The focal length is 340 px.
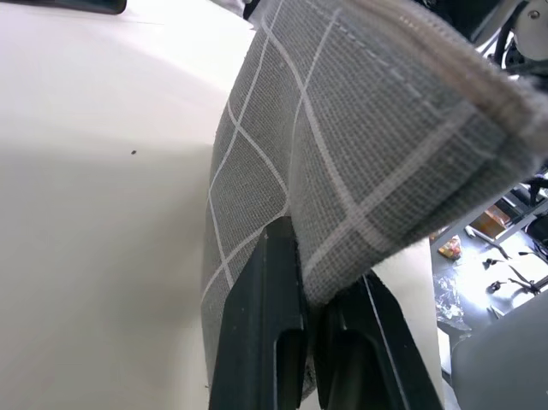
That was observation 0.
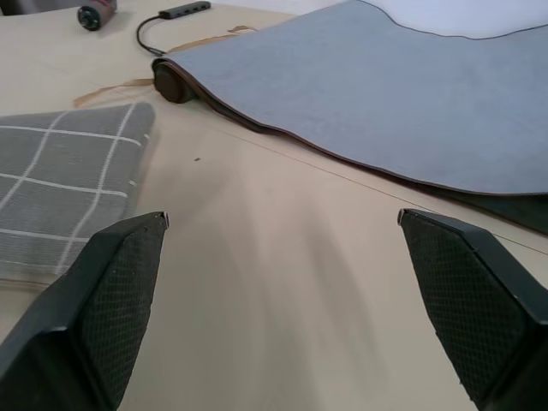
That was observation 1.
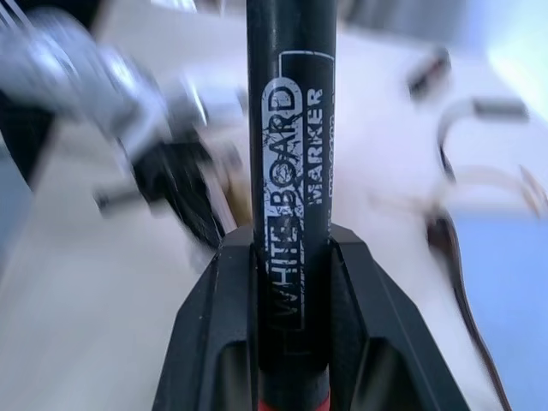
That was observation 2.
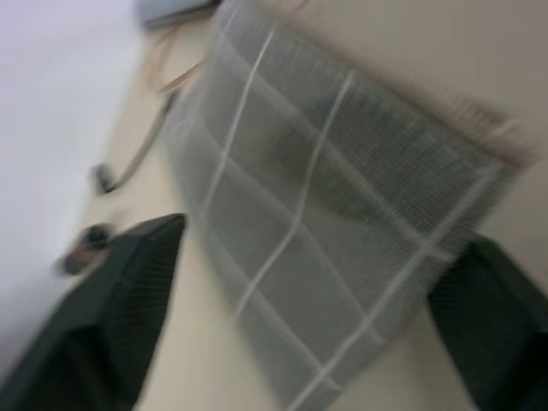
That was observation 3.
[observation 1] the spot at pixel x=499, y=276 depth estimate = 2.4 inches
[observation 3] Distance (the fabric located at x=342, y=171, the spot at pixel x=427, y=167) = 1.0 inches
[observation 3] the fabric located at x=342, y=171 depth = 3.6 inches
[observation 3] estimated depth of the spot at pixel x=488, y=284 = 2.6 inches
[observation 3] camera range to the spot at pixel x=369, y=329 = 3.6 inches
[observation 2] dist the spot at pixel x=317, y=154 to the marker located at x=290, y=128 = 0.3 inches
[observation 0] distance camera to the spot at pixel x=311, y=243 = 2.6 inches
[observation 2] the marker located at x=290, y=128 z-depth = 2.6 inches
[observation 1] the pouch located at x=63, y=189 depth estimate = 7.0 inches
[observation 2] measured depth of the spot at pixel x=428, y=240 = 14.4 inches
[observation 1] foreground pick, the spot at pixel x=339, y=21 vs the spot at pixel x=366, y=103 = The spot at pixel x=366, y=103
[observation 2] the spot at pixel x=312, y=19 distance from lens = 2.5 inches
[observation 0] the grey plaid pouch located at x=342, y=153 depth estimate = 2.5 inches
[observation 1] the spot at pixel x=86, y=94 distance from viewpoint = 12.5 inches
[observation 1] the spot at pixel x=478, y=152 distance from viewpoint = 9.4 inches
